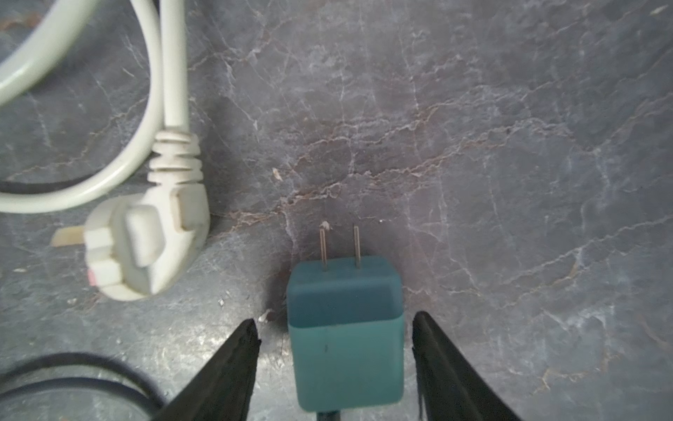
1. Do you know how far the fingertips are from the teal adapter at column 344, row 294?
about 0.025 m
